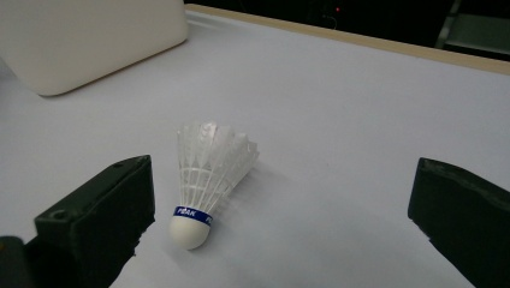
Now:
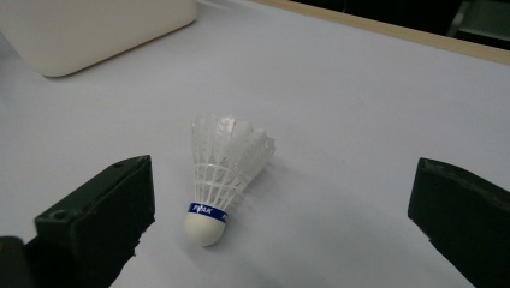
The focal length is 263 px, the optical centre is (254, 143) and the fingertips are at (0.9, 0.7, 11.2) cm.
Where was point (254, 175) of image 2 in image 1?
[238, 180]
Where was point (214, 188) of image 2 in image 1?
[198, 191]
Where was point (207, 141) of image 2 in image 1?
[191, 146]
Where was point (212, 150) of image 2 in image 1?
[195, 155]
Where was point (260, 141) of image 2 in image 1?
[242, 145]
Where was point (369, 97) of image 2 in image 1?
[357, 106]
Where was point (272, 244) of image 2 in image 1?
[257, 245]
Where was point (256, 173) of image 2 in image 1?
[240, 177]
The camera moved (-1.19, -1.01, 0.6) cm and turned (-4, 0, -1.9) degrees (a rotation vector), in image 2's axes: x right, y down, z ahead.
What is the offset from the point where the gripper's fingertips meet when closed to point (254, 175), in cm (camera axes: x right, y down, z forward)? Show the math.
Match in image 1: (238, 180)
Lens distortion: small
Corrected for the turn = (238, 180) rotated by (4, 0, 1.9) degrees = (237, 161)
Parallax in x = 237 - 254 = -17 px
Pixels from centre = 237 - 254 = -17 px
Depth = (focal length * move right - pixels from centre * move ahead) / parallax = (263 * (-1.19) - (-17) * 0.6) / (-17) = (-312.97 - (-10.2)) / (-17) = -302.77 / (-17) = 17.8 cm
Right of the camera = (x - centre x) * depth / focal length = (254 - 254) * 17.8 / 263 = 0.0 cm
Down from the camera = (y - centre y) * depth / focal length = (175 - 143) * 17.8 / 263 = 2.2 cm
From the fingertips = (right, down, depth) - fingertips = (0.0, 2.2, 17.8) - (0.9, 0.7, 11.2) = (-0.9, 1.5, 6.6) cm
Would closing now pinch that exact spot? no
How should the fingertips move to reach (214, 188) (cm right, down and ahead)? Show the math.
Match in image 1: (198, 191)
Lens distortion: small
Corrected for the turn = (198, 191) rotated by (4, 0, 1.9) degrees = (197, 170)
Parallax in y = 170 - 188 = -18 px
Pixels from centre = 170 - 143 = 27 px
Depth = (focal length * move down - pixels from centre * move ahead) / parallax = (263 * (-1.01) - 27 * 0.6) / (-18) = (-265.63 - 16.2) / (-18) = -281.83 / (-18) = 15.7 cm
Right of the camera = (x - centre x) * depth / focal length = (214 - 254) * 15.7 / 263 = -2.4 cm
Down from the camera = (y - centre y) * depth / focal length = (188 - 143) * 15.7 / 263 = 2.7 cm
From the fingertips = (right, down, depth) - fingertips = (-2.4, 2.7, 15.7) - (0.9, 0.7, 11.2) = (-3.3, 2.0, 4.5) cm
Would closing now pinch that exact spot? no
